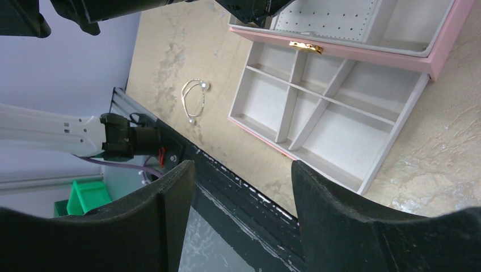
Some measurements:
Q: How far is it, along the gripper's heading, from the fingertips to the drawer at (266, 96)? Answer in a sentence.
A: For the fingertips to be even with the drawer at (266, 96), the arm must advance 0.199 metres.
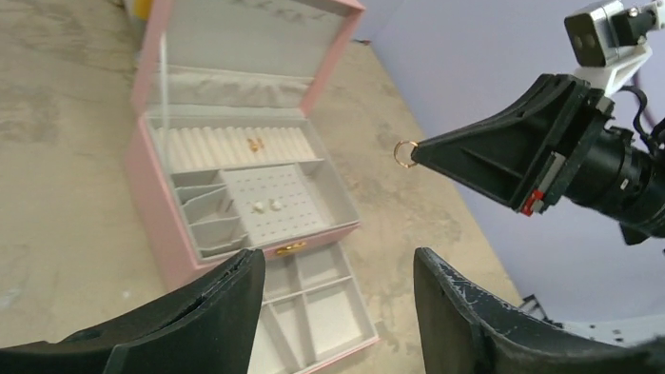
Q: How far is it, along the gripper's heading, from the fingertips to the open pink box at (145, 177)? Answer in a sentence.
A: For the fingertips to be even with the open pink box at (145, 177), the arm must advance 0.205 metres.
